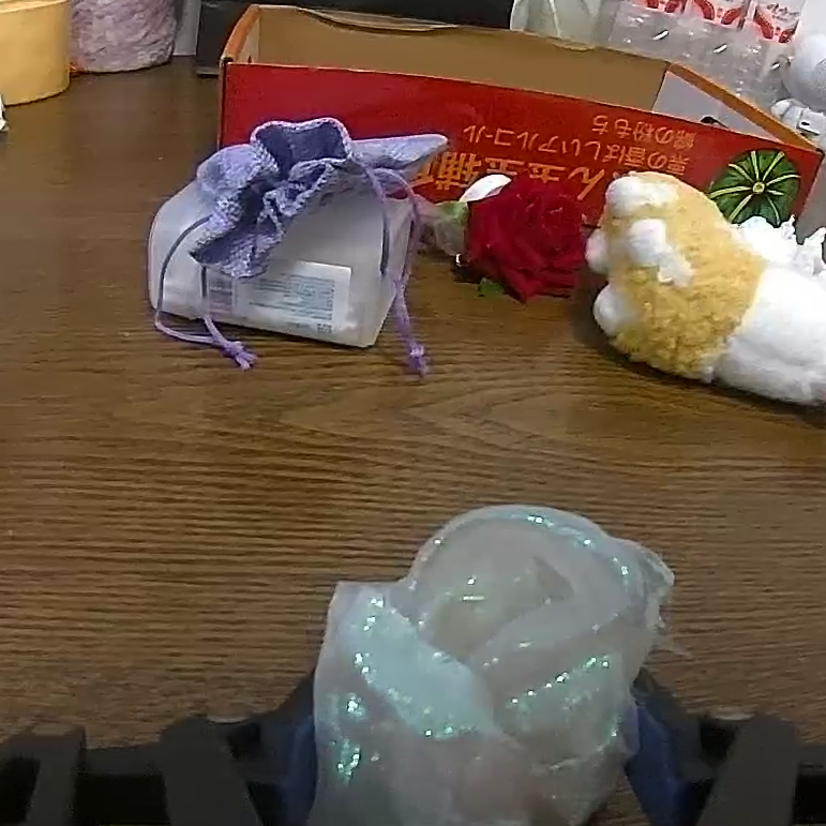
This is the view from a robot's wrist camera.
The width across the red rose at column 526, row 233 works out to 5.0 centimetres.
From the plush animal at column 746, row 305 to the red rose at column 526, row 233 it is 9.9 centimetres.
